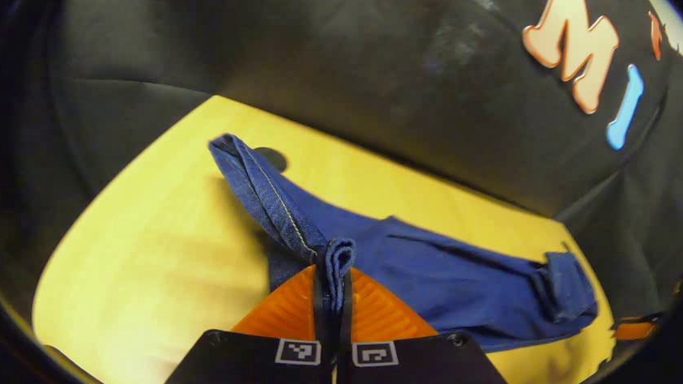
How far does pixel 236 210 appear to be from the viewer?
22.7 centimetres

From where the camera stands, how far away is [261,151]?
30.8cm

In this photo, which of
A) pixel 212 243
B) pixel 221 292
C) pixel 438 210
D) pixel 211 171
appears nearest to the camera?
pixel 221 292

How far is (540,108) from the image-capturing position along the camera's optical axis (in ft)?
1.088

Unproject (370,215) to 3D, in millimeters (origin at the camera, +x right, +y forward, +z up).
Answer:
(35, 308, -32)

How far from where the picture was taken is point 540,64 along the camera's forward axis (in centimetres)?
27.0

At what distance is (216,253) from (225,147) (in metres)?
0.098

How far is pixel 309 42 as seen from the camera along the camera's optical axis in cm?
28.6

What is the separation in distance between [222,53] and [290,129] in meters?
0.170

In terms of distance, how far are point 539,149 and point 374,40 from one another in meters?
0.393

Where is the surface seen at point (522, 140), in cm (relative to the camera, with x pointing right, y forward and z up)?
(33.6, 38.7, 9.8)

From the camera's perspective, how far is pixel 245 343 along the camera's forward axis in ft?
0.219

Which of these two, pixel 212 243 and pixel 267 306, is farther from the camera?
pixel 212 243

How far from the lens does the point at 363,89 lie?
1.119 feet

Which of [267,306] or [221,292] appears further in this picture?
[221,292]

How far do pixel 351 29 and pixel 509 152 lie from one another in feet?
1.215

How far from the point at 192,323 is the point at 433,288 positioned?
22.8 centimetres

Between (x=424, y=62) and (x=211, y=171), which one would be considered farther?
(x=424, y=62)

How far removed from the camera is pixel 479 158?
42.6 centimetres

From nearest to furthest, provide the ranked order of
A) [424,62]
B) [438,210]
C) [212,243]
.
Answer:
[212,243], [424,62], [438,210]

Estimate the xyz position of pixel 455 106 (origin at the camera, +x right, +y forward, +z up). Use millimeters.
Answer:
(176, 349, 144)

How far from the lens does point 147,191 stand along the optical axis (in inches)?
7.53

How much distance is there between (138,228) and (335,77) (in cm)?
31.6
